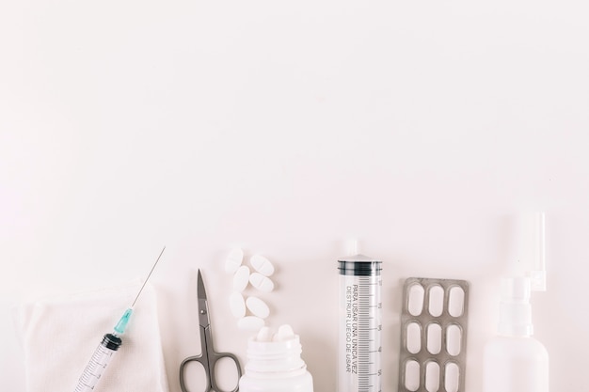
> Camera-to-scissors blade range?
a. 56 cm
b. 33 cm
a.
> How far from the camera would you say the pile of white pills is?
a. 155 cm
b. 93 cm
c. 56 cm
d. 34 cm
c.
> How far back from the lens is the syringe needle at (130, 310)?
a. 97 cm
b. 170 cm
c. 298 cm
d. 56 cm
d.
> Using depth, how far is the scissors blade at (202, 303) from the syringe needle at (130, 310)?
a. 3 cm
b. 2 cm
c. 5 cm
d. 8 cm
c.
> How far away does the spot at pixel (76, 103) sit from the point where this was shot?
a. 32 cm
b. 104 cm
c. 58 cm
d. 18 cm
c.
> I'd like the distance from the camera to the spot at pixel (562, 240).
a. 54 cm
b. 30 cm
a.
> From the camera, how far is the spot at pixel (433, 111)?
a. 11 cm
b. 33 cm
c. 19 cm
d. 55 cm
d.
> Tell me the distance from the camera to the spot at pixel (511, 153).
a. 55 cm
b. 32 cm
a.
